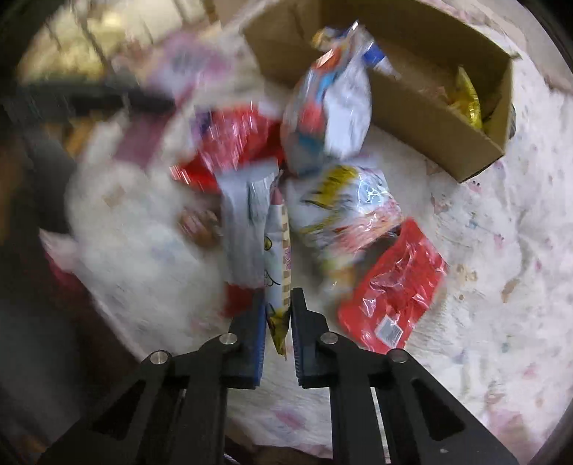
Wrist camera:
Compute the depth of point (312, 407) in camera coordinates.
11.2 cm

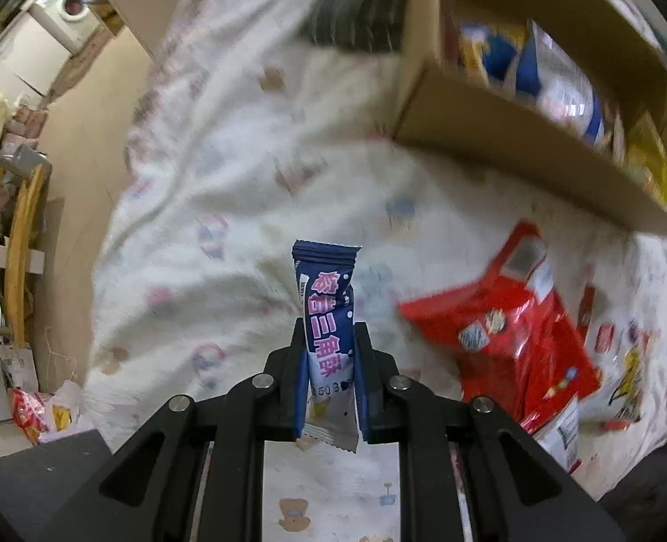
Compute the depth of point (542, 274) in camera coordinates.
11.5 cm

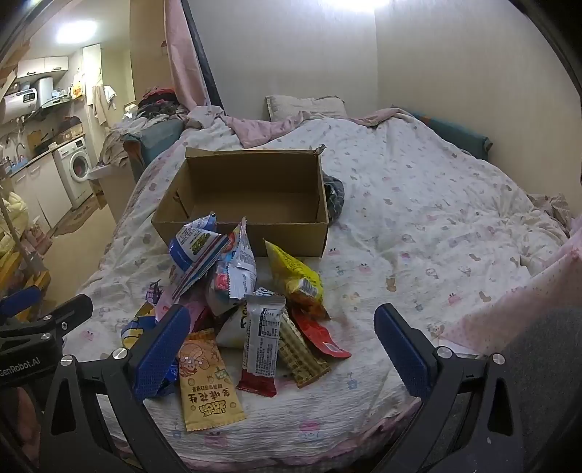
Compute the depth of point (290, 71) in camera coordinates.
142.3 cm

